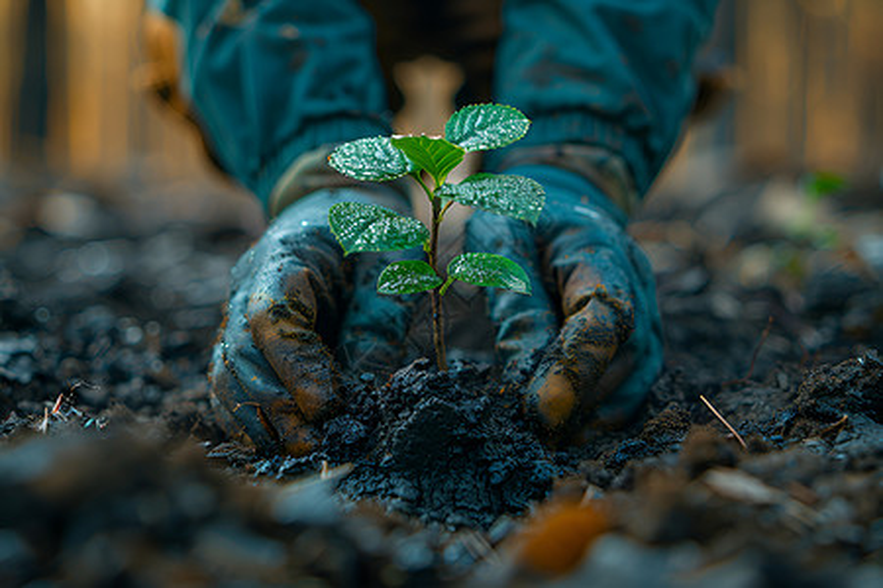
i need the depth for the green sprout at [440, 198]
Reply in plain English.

That's 46.6 centimetres.

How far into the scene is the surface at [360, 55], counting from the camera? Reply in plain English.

Looks like 68.7 centimetres.

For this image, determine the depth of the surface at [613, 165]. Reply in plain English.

About 67.4 centimetres from the camera.

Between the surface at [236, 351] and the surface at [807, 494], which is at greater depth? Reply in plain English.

The surface at [236, 351] is further away.

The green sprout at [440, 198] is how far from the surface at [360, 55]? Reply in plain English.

Best guess: 26.7 centimetres.

